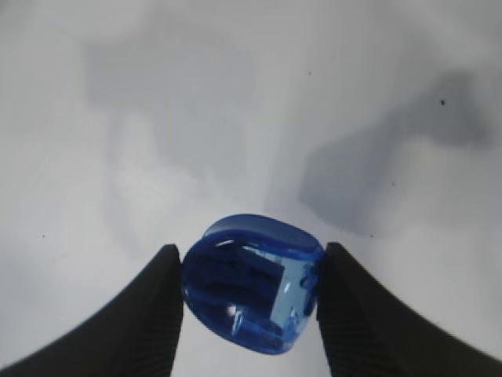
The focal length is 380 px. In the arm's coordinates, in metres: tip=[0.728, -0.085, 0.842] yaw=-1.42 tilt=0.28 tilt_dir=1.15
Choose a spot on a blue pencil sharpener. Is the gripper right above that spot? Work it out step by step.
Blue pencil sharpener: pixel (249, 276)
Going straight down, the gripper lands at: (248, 254)
Error right in the picture: about 0.003 m
Error up in the picture: about 0.001 m
Picture right, in the arm's axes = (cos(yaw), sin(yaw)) = (cos(-1.42), sin(-1.42)) = (0.150, -0.989)
Picture up, in the arm's axes = (-sin(yaw), cos(yaw)) = (0.989, 0.150)
Move = error right * picture right + error up * picture up = 0.003 * (0.150, -0.989) + 0.001 * (0.989, 0.150) = (0.001, -0.003) m
Target = tip + move = (0.728, -0.085) + (0.001, -0.003) = (0.729, -0.088) m
Distance to move = sqrt(0.001^2 + (-0.003)^2) = 0.003 m
Lined up (within 0.02 m)? 0.003 < 0.02, so yes
